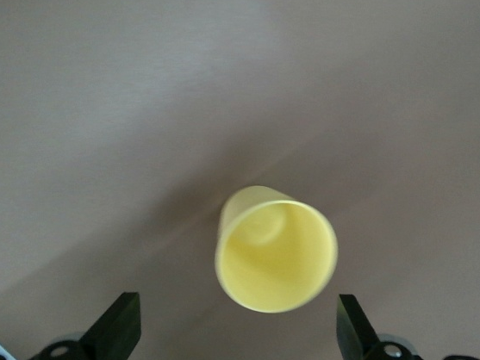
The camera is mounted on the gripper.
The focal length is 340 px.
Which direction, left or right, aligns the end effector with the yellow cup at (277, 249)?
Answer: right
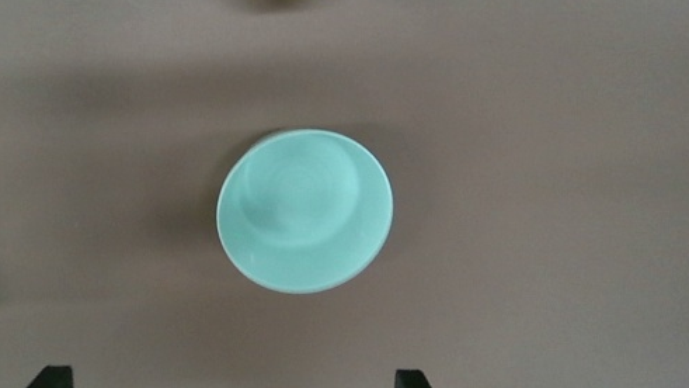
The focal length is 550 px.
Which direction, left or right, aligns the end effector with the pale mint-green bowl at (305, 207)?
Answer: right
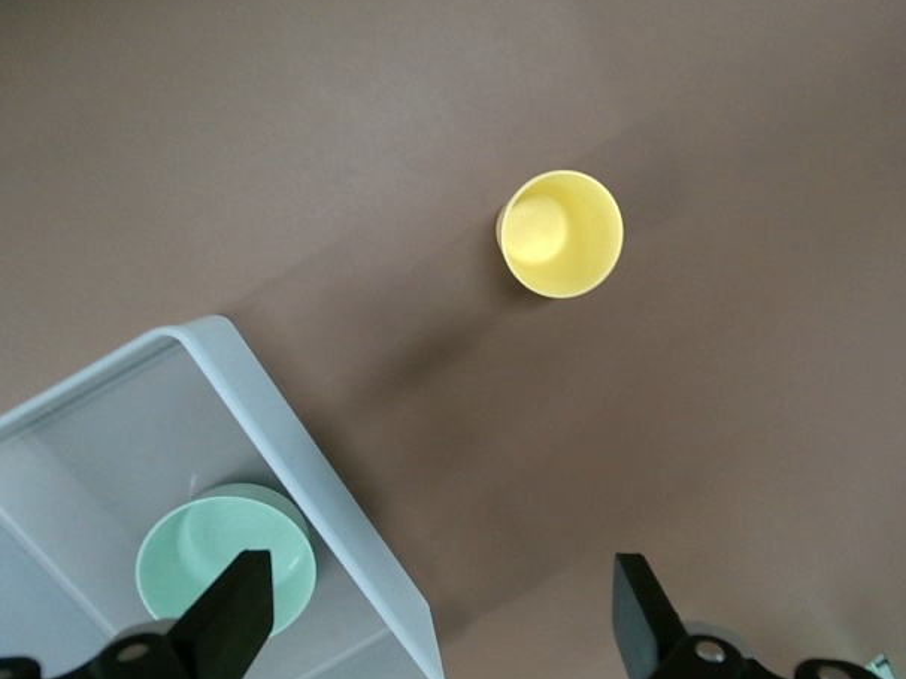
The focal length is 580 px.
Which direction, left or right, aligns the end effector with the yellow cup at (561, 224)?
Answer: right
